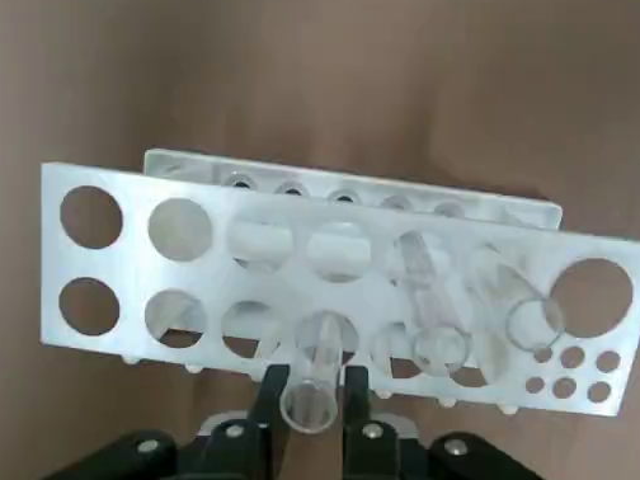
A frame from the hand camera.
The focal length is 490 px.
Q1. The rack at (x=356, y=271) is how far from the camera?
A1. 177 mm.

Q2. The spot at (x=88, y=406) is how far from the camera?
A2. 306 mm.

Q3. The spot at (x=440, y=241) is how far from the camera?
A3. 168 mm.

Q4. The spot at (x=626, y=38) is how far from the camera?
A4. 235 mm.

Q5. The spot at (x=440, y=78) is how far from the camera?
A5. 246 mm.

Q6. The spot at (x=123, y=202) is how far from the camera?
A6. 172 mm.

